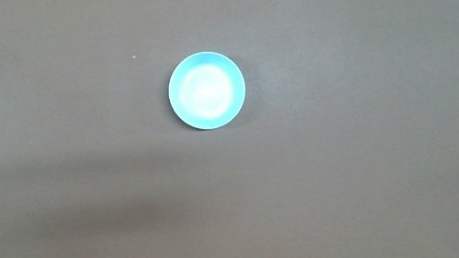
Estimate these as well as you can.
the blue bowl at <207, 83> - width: 12.3 centimeters
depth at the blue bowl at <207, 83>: 58.7 centimeters
